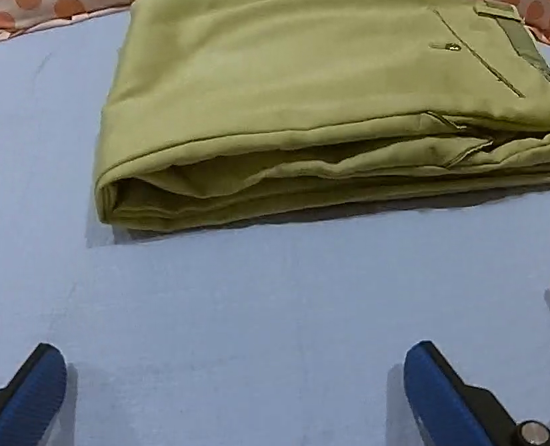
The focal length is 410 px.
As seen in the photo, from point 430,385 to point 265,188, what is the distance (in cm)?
8.7

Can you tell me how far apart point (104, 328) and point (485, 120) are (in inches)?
6.60

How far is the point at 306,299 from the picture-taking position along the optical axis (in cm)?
12.9

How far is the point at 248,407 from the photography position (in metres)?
0.103

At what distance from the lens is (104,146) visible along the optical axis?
5.54 inches

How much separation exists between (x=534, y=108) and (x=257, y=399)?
0.181 meters

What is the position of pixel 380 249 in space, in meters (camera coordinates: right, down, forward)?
(0.039, 0.010, 0.147)

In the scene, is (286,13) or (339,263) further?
(286,13)

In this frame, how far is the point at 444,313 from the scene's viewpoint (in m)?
0.129

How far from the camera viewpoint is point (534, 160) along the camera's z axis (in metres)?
0.165

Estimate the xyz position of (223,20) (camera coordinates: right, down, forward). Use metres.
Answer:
(-0.031, -0.132, 0.241)

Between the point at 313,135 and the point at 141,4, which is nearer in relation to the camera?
the point at 313,135

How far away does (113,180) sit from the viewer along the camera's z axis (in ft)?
0.417

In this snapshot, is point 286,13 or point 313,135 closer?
point 313,135

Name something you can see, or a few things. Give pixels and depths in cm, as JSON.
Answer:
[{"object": "light blue sheet", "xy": [39, 281], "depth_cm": 12.3}]

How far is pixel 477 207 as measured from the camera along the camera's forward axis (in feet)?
0.549

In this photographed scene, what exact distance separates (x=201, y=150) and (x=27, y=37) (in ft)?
0.975

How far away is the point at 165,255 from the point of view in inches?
5.39
